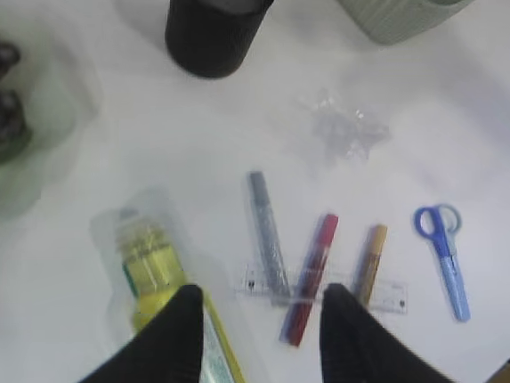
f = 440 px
How big is the sideways gap from the hand to the bottle at (x=152, y=268), and which way?
Answer: 79 millimeters left
Tell me how much farther the gripper must advance to line up with the bottle at (x=152, y=268).
Answer: 181 millimeters
